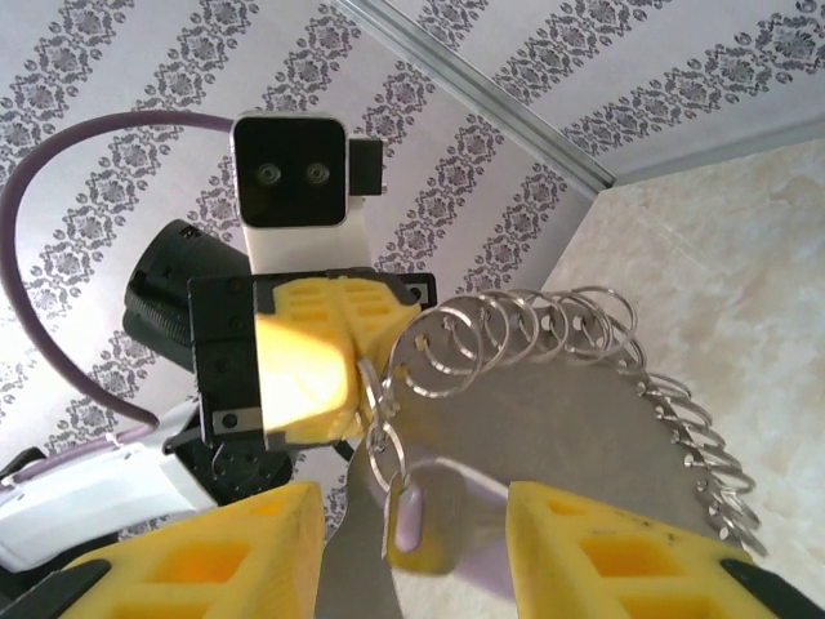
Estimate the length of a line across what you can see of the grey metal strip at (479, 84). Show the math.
True size ≈ 4.4 cm
Opposite edges: (468, 100), (487, 76)
Apparent size = √((487 - 468)² + (100 - 76)²) = 31 px
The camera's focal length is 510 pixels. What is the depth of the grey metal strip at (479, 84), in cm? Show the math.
Depth = focal length · true size / apparent size = 510 · 4.4 / 31 = 72.4 cm
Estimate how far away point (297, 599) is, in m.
0.077
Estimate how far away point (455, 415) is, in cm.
13.1
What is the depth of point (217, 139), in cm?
73.2
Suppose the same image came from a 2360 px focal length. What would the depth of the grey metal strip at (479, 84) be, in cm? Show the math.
Depth = focal length · true size / apparent size = 2360 · 4.4 / 31 = 335.0 cm
